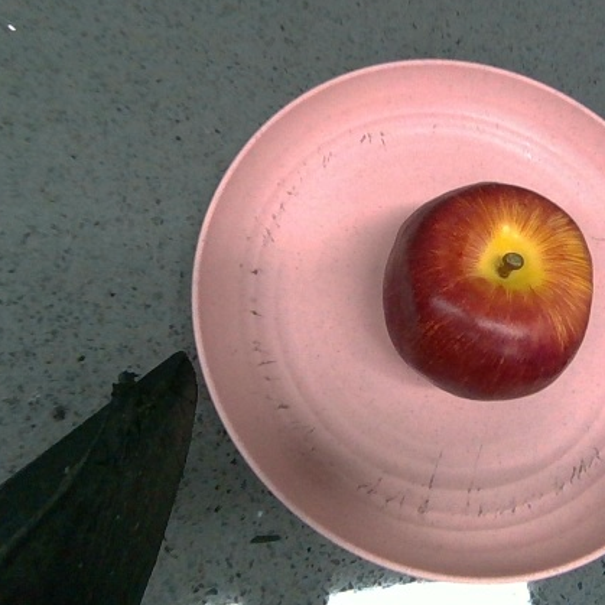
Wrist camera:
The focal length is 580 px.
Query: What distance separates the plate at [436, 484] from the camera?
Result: The camera is 23.1 centimetres from the plate at [436, 484].
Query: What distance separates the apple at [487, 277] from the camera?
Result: The camera is 18.8 centimetres from the apple at [487, 277].
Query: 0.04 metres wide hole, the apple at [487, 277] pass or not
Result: no
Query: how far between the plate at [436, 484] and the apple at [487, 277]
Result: Looks like 9.5 centimetres.
